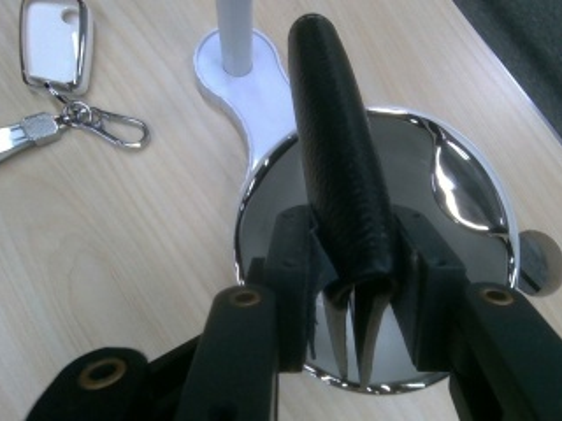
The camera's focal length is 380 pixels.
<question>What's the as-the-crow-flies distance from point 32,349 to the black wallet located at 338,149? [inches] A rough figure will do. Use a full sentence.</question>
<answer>distance from point 32,349 to the black wallet located at 338,149 is roughly 9 inches</answer>
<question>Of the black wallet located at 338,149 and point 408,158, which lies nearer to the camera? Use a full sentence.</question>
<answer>Comparing how far the black wallet located at 338,149 and point 408,158 are from the camera, the nearer is the black wallet located at 338,149.</answer>
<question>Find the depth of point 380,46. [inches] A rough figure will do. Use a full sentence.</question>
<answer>The camera is separated from point 380,46 by 11 inches.</answer>
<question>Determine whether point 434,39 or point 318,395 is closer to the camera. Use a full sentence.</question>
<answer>Of point 434,39 and point 318,395, the lower depth value goes to point 318,395.</answer>
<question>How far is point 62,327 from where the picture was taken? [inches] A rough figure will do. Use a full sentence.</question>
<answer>Point 62,327 has a depth from the camera of 9 inches.</answer>
